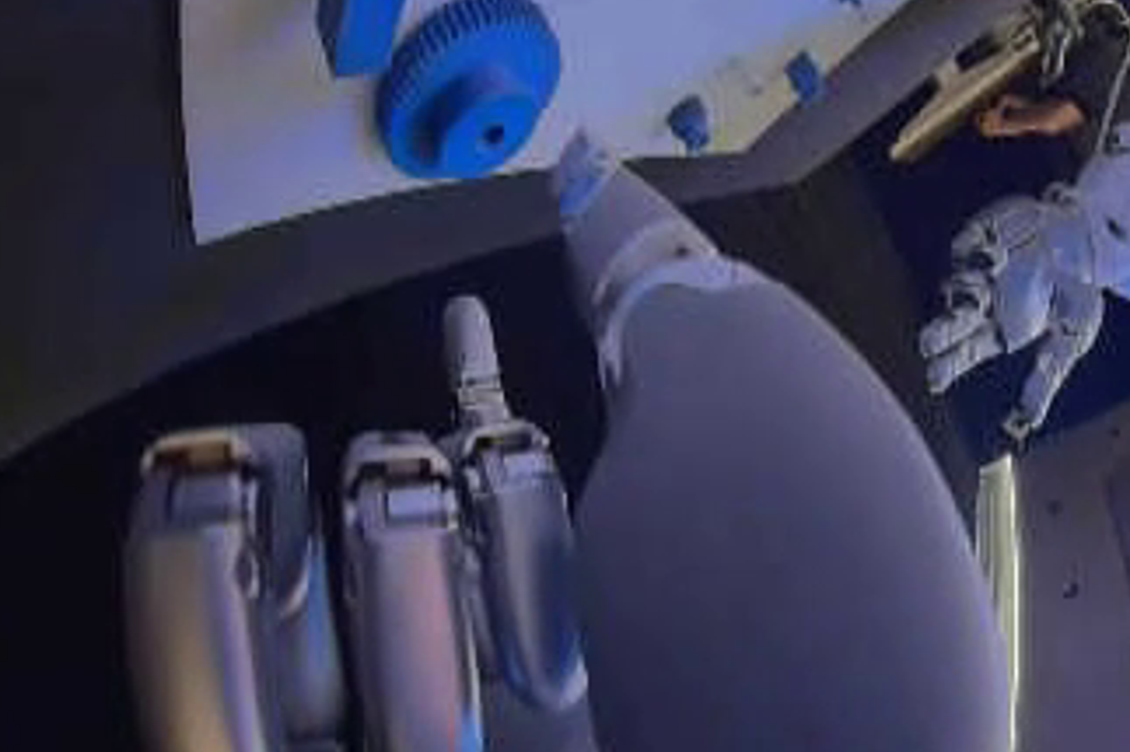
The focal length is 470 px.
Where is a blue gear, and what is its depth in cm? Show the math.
Position in the image: (477, 75)
Edges: (396, 161), (542, 15)
Span in the image = sqrt((542 - 396)**2 + (161 - 15)**2) = 206 px
Actual span ~ 5.5 cm
Distance from the camera = focal length * actual span / span in the image = 470 * 5.5 / 206 = 12.5 cm
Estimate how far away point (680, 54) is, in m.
0.19
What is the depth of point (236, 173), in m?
0.11
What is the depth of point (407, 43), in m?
0.11
